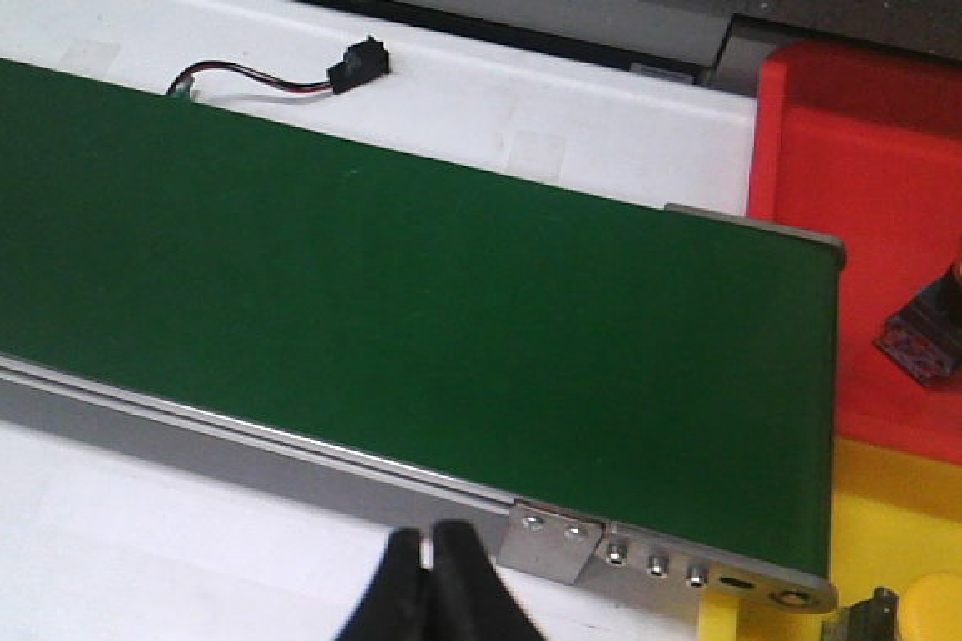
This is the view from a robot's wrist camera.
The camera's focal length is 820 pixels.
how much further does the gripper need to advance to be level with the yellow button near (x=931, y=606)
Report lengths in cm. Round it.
13 centimetres.

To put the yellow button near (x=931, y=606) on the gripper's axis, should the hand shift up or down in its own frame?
Down.

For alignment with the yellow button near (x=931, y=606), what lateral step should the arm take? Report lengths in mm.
Right 161 millimetres.

